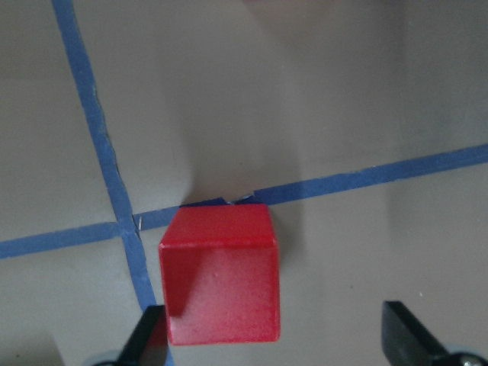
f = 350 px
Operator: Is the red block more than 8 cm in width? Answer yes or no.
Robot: No.
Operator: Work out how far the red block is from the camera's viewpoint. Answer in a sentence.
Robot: The depth of the red block is 14.8 cm.
